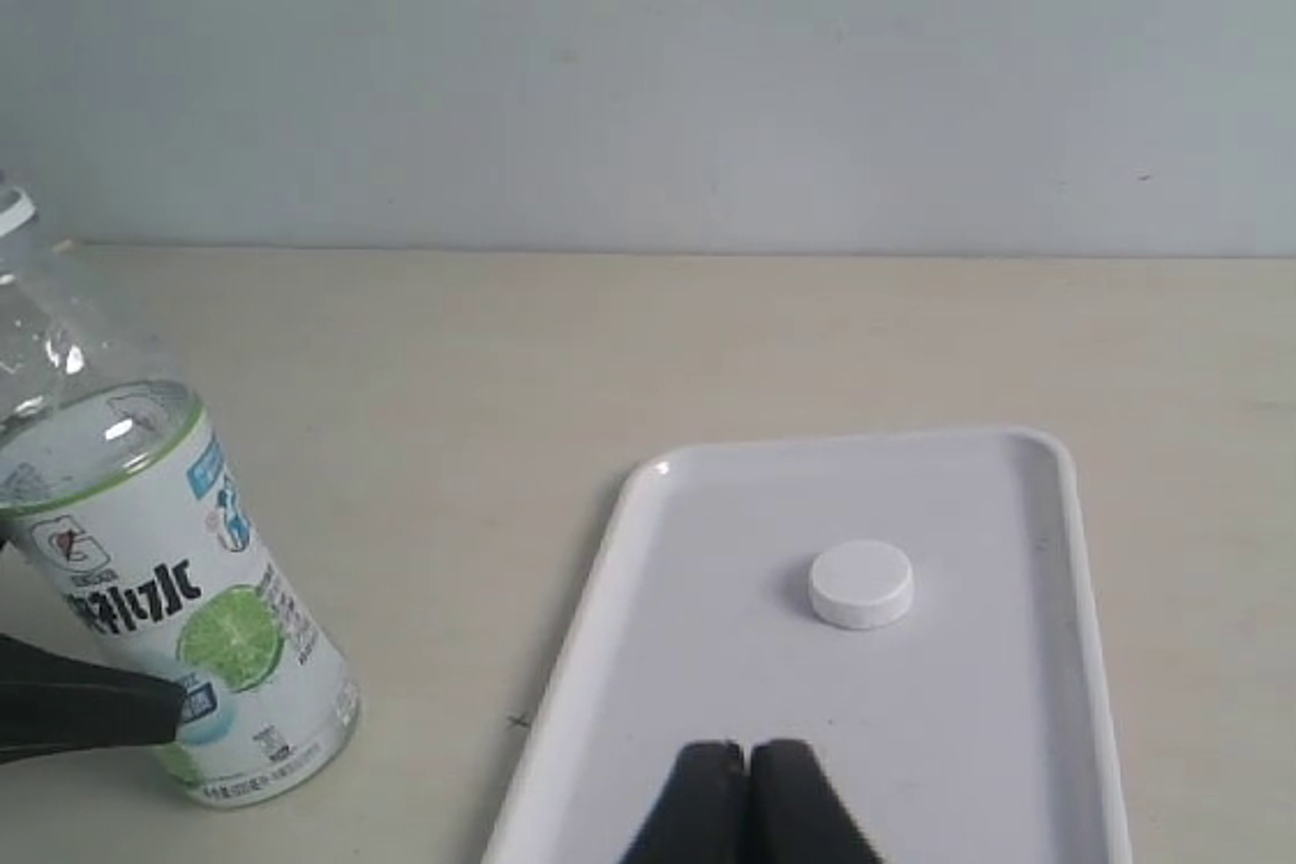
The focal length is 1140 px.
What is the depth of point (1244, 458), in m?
0.482
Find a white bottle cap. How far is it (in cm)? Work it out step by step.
Position in the image: (865, 576)
Opposite edges: (812, 585), (913, 585)
Apparent span = 913 - 812 = 101 px
Real span: about 3.9 cm
Depth = focal length * real span / apparent span = 1140 * 3.9 / 101 = 44.0 cm
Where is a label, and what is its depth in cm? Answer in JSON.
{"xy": [162, 564], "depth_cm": 34.5}
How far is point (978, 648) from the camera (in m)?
0.415
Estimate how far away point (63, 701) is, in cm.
33.9
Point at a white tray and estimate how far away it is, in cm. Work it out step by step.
Position in the image: (957, 726)
Opposite edges: (541, 706), (1107, 706)
Apparent span = 1107 - 541 = 566 px
Real span: about 19.8 cm
Depth = focal length * real span / apparent span = 1140 * 19.8 / 566 = 39.9 cm
